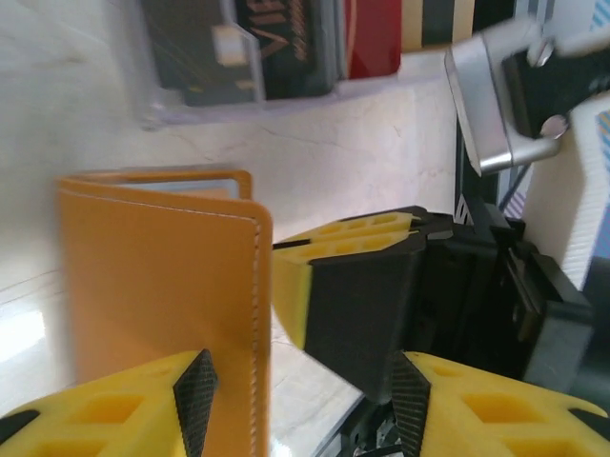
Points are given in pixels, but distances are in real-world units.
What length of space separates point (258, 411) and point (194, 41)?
0.111 metres

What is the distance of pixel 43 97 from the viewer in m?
0.109

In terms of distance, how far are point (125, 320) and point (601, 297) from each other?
0.143 meters

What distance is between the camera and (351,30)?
5.03 inches

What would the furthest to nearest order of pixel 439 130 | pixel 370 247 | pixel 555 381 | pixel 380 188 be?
pixel 439 130
pixel 380 188
pixel 370 247
pixel 555 381

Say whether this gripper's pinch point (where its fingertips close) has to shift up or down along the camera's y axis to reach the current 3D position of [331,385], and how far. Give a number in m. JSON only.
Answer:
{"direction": "down", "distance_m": 0.086}

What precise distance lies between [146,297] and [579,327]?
108mm

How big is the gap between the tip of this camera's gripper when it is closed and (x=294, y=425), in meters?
0.196

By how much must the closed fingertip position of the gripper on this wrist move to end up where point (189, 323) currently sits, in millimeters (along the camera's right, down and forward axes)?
(-30, -11, 5)

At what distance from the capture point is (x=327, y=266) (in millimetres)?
123

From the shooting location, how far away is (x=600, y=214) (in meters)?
0.100

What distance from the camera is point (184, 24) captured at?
0.115 m

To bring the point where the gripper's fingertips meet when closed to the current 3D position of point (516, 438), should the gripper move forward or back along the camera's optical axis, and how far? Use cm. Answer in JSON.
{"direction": "back", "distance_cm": 3.7}

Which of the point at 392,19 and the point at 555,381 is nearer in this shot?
the point at 555,381

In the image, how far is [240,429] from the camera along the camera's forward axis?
0.097m

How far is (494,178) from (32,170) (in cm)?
39.8

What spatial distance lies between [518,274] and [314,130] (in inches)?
5.27

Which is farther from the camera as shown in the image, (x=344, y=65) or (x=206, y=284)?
(x=344, y=65)

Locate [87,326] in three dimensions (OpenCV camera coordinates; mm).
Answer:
(-69, 31, 121)

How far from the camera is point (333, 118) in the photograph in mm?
218

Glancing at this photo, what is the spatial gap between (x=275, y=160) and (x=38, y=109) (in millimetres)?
104

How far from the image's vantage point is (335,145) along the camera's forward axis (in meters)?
0.226

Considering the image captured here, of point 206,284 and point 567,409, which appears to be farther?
point 206,284

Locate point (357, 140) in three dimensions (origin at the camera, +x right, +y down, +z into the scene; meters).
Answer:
(0.038, -0.058, 0.245)

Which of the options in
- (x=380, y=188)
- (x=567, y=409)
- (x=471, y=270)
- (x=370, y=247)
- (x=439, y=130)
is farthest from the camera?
(x=439, y=130)

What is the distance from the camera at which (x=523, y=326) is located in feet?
0.302

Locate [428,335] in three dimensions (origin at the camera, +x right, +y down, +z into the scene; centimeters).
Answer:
(4.2, 3.4, 12.1)
